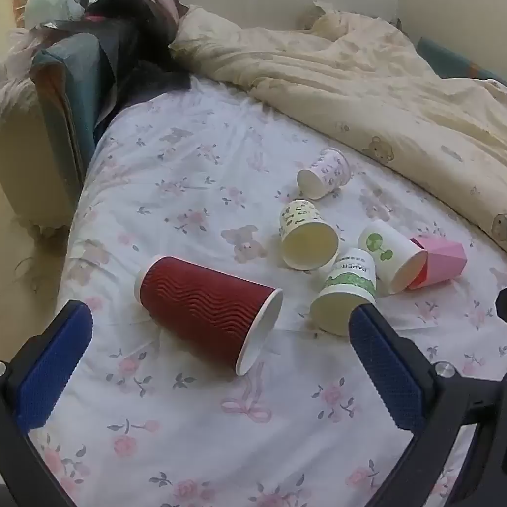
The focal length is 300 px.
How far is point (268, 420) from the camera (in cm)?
22.5
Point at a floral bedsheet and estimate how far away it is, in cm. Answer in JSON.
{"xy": [150, 435], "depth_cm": 20.3}
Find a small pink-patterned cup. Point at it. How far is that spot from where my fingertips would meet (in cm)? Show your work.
Where the fingertips would meet: at (219, 296), depth ≈ 13.1 cm
Small pink-patterned cup: at (328, 173), depth ≈ 43.8 cm
Forward = object depth − fingertip depth = 43.8 − 13.1 = 30.7 cm
Right of the fingertips ≈ 16.6 cm
Down from the fingertips ≈ -10.1 cm
Total distance = √(forward² + right² + down²) = √(30.7² + 16.6² + (-10.1)²) = 36.3 cm
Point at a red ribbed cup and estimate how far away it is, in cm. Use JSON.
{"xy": [224, 313], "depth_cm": 23.3}
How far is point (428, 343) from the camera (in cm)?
27.6
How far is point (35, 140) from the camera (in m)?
0.648
